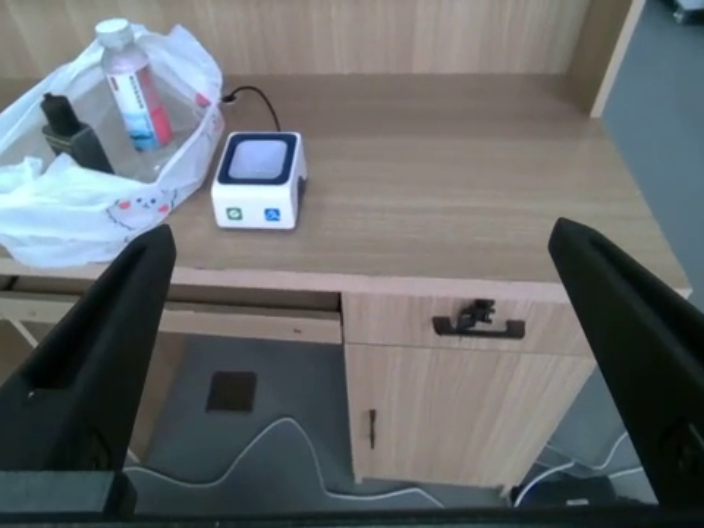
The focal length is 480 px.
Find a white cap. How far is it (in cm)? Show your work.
Pixel: (113, 30)
Edge pixels: (97, 39), (131, 27)
Span in the image = √((131 - 97)² + (39 - 27)²) = 36 px
Physical span ≈ 4.0 cm
Depth = focal length × physical span / span in the image = 480 × 4.0 / 36 = 53.3 cm
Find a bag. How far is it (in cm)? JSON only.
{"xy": [62, 211], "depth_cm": 50.4}
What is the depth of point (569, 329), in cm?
55.2
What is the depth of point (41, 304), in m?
0.652
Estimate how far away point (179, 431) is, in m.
1.112
